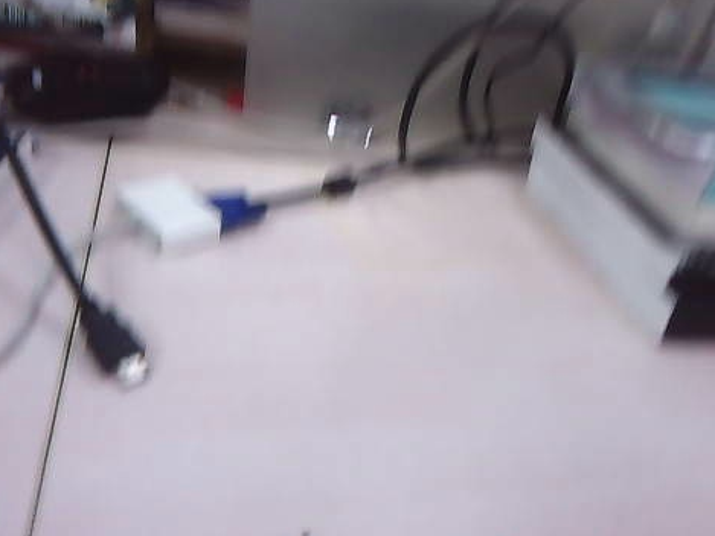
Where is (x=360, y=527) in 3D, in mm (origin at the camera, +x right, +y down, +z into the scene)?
(1, 99, 260)

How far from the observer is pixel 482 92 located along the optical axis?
1.824 feet

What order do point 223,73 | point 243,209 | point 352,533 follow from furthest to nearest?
1. point 223,73
2. point 243,209
3. point 352,533

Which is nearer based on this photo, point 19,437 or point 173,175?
point 19,437

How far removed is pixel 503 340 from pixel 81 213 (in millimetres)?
252

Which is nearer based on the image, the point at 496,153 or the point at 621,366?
the point at 621,366

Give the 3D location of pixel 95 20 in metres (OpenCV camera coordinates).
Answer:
(-0.198, -0.187, 0.531)

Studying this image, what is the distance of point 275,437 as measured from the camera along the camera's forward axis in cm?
29.1

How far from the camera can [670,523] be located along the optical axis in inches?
11.28

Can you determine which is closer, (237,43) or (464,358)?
(464,358)

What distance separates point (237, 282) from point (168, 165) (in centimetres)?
14.1

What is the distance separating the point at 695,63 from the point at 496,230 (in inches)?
8.78

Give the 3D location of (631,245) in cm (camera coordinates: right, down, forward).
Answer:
(16.9, -1.4, 42.8)

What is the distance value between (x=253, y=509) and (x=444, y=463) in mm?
84

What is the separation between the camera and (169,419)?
289 millimetres

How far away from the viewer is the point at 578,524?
0.278 metres

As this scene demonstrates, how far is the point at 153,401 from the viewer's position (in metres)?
0.296

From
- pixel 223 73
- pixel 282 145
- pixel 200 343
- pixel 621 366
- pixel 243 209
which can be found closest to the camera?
pixel 200 343

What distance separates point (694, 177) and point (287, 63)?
0.301 metres

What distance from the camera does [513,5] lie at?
0.518m

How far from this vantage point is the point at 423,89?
0.552 m

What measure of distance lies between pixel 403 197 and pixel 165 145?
174 mm

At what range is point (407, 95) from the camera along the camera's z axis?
559mm
